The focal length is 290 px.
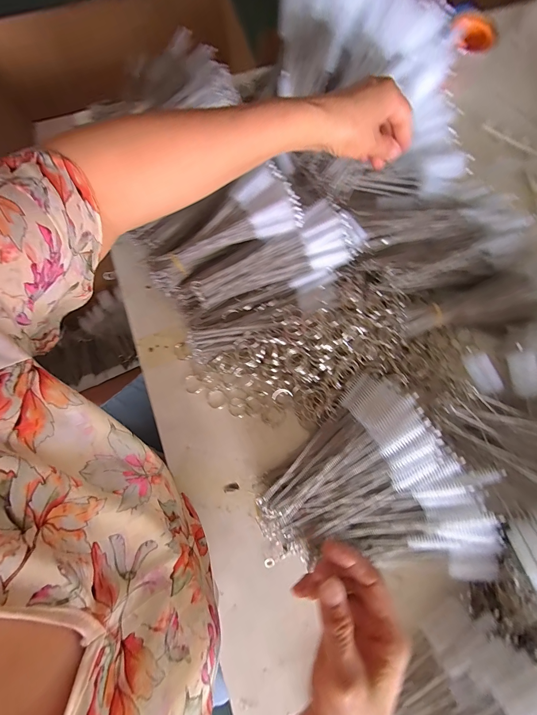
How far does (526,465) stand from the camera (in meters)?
0.296

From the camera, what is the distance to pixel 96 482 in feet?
0.694

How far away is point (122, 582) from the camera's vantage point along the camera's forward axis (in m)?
0.192

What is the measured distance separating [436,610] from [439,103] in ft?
2.023

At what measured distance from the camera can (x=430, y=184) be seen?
1.338 ft

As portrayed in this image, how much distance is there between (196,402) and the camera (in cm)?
38.8

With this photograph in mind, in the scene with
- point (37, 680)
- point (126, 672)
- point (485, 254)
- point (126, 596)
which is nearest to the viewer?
point (37, 680)

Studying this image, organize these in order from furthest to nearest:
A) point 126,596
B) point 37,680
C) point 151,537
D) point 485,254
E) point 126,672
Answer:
point 485,254 > point 151,537 > point 126,596 > point 126,672 > point 37,680

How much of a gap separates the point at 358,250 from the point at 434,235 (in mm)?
113

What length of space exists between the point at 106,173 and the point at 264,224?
172 millimetres

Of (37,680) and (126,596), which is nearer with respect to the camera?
(37,680)

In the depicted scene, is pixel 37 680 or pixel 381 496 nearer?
pixel 37 680

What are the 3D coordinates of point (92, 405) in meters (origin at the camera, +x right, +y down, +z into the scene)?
(-0.132, 0.036, 0.221)

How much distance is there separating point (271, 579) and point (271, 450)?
0.144m

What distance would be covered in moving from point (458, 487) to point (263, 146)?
14.93 inches

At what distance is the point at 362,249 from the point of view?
1.279 ft

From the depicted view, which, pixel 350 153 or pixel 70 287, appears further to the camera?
pixel 350 153

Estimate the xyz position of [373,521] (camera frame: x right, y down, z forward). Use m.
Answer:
(0.116, 0.180, 0.324)

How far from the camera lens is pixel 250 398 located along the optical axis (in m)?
0.384

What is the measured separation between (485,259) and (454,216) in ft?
0.231

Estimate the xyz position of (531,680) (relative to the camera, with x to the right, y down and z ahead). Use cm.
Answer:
(23.6, 29.0, 26.5)

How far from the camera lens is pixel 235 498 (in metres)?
0.362

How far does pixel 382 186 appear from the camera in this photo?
0.419 meters
